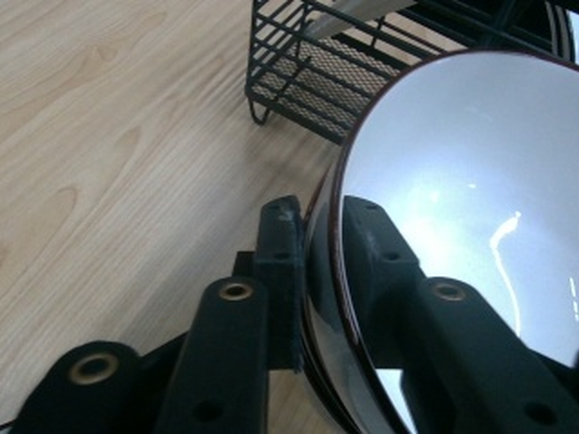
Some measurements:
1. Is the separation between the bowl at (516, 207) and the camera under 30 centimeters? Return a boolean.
True
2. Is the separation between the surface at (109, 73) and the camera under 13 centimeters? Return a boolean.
False
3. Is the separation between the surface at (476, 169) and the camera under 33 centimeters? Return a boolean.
True
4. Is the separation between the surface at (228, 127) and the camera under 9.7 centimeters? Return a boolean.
False
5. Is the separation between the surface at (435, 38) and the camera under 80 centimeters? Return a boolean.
True
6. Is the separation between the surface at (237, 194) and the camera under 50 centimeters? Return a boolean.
True
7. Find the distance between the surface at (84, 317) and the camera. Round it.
17 centimeters
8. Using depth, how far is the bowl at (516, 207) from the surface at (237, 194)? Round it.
13 centimeters
